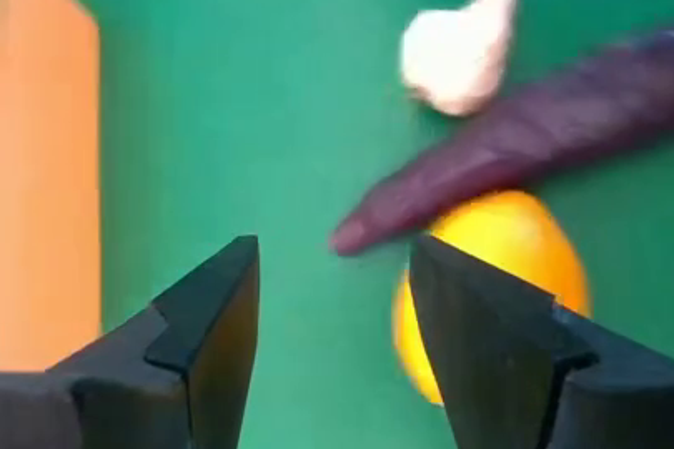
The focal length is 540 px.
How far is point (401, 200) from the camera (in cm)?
20.0
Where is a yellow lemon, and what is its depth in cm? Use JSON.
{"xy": [505, 228], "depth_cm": 17.5}
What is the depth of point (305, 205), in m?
0.234
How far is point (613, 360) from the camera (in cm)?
6.0
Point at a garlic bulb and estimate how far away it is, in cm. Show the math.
Location: (456, 39)
Opposite edges: (410, 23), (507, 48)
Apparent span = sqrt((507 - 410)**2 + (48 - 23)**2) = 100 px
Physical span ~ 3.7 cm
Distance from the camera = focal length * physical span / apparent span = 540 * 3.7 / 100 = 20.0 cm
